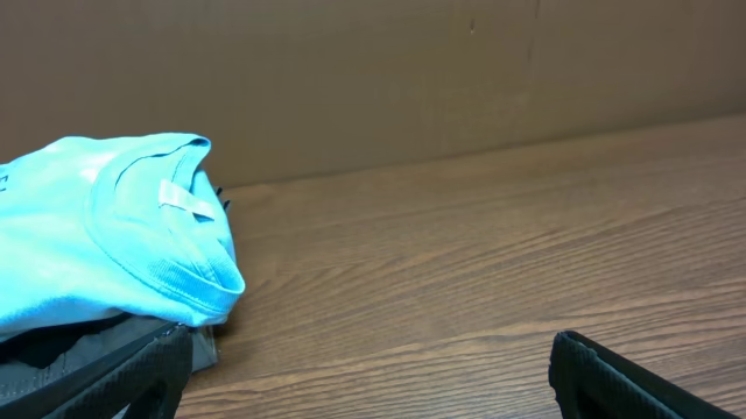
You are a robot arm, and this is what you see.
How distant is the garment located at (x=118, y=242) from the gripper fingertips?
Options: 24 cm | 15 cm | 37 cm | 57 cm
24 cm
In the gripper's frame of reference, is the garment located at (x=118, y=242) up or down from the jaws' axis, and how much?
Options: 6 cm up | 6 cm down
6 cm down
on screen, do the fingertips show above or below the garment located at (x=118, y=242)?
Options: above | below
below
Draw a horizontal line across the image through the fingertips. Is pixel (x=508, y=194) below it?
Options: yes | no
no
